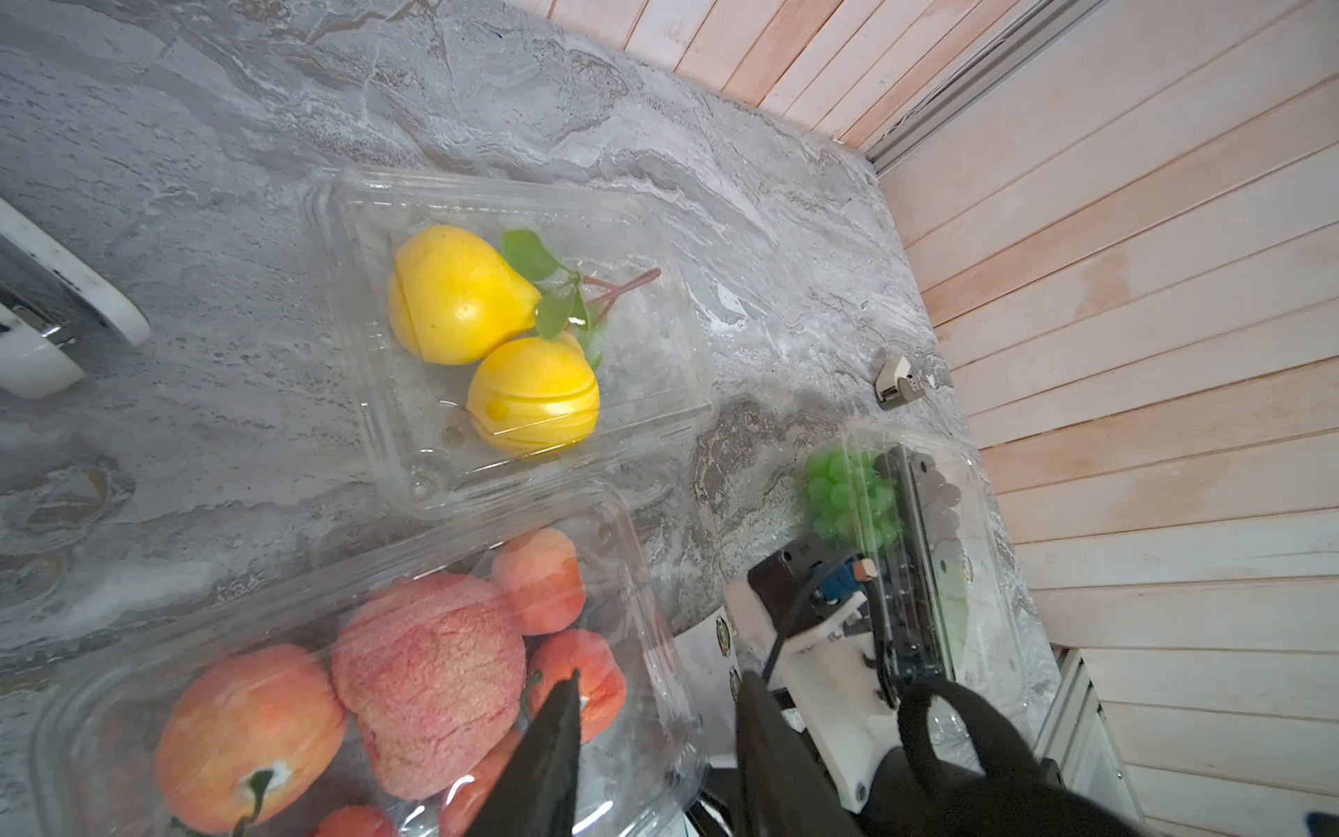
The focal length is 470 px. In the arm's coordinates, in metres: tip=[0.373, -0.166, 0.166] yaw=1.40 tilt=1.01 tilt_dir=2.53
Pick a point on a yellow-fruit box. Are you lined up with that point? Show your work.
Yellow-fruit box: at (506, 340)
Going straight down, the gripper lands at: (504, 672)
Error right in the picture ≈ -0.013 m
Error up in the picture ≈ 0.130 m
Picture right, in the arm's axes = (cos(yaw), sin(yaw)) = (cos(1.40), sin(1.40)) = (0.170, 0.985)
Picture up, in the arm's axes = (-sin(yaw), cos(yaw)) = (-0.985, 0.170)
Move = error right × picture right + error up × picture up = -0.013 × (0.170, 0.985) + 0.130 × (-0.985, 0.170) = (-0.130, 0.009) m
New position = tip + move = (0.373, -0.166) + (-0.130, 0.009) = (0.243, -0.157) m
Length of the move = √((-0.130)² + 0.009²) = 0.130 m
Lined up (within 0.02 m)? 0.130 ≥ 0.02, so no
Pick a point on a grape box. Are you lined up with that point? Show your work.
Grape box: at (934, 552)
Going straight down, the gripper lands at: (504, 672)
Error right in the picture ≈ 0.291 m
Error up in the picture ≈ 0.063 m
Picture right, in the arm's axes = (cos(yaw), sin(yaw)) = (cos(1.40), sin(1.40)) = (0.170, 0.985)
Picture up, in the arm's axes = (-sin(yaw), cos(yaw)) = (-0.985, 0.170)
Move = error right × picture right + error up × picture up = 0.291 × (0.170, 0.985) + 0.063 × (-0.985, 0.170) = (-0.013, 0.297) m
New position = tip + move = (0.373, -0.166) + (-0.013, 0.297) = (0.360, 0.131) m
Length of the move = √((-0.013)² + 0.297²) = 0.297 m
Lined up (within 0.02 m)? 0.297 ≥ 0.02, so no
